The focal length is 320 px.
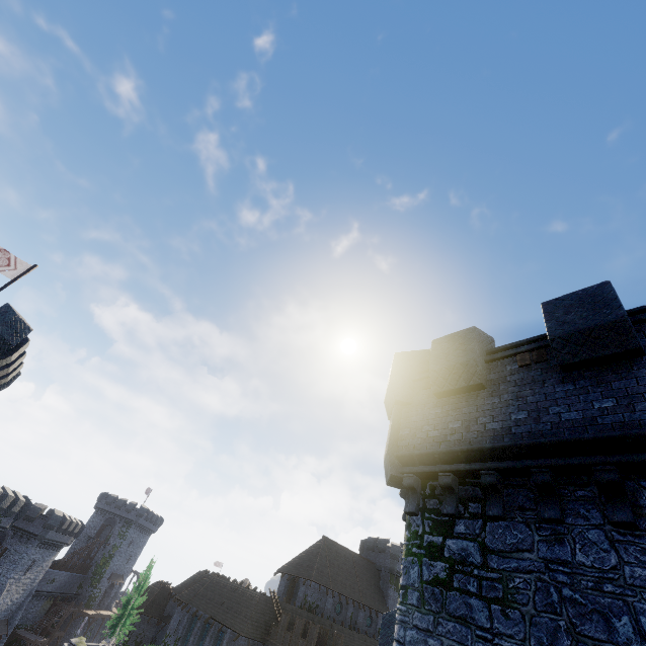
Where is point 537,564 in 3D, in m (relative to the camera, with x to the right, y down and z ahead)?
(3.77, 4.27, 5.67)

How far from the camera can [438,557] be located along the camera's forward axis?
6.84 meters

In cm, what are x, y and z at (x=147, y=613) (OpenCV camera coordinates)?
(-2351, 3910, 4334)

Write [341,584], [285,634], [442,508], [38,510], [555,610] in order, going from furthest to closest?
[38,510] → [341,584] → [285,634] → [442,508] → [555,610]

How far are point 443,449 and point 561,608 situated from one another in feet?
10.4

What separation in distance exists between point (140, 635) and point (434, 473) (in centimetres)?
5764

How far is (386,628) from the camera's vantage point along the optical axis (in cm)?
1177

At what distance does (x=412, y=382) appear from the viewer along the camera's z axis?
10.0 m

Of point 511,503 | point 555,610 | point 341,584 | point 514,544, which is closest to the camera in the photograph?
point 555,610

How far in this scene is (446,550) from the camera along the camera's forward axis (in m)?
6.84

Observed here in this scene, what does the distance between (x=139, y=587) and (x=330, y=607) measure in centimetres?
2418

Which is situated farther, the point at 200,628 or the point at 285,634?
the point at 200,628

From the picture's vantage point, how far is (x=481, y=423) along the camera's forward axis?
24.9ft

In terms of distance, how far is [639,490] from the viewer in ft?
17.6

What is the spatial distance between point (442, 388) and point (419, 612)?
4773mm

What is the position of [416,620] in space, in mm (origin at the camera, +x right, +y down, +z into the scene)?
(1867, 5921, 6398)

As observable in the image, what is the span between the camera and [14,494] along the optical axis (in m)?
35.9

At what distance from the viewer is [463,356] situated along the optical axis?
8592 millimetres

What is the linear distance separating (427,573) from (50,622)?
75.6m

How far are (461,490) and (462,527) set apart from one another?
75 cm

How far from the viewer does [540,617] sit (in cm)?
524

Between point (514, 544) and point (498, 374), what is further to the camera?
point (498, 374)

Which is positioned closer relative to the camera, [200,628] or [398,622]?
[398,622]
